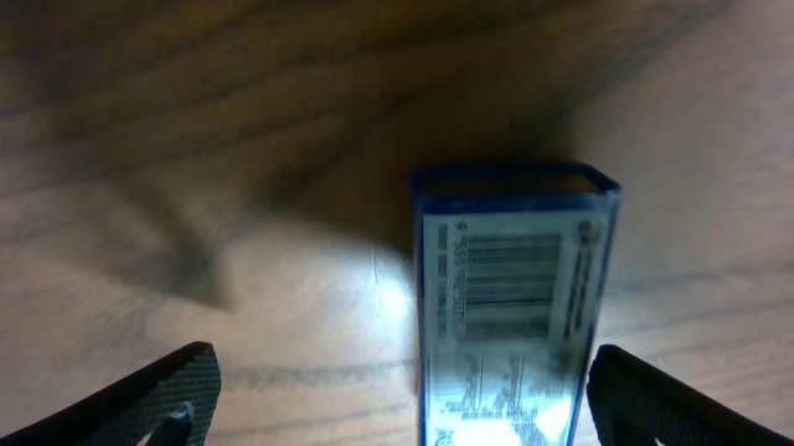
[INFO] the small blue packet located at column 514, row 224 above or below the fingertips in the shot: above
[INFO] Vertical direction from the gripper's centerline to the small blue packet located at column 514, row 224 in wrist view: up
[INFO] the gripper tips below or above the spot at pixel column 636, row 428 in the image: above
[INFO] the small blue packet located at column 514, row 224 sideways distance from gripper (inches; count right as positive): +0.8
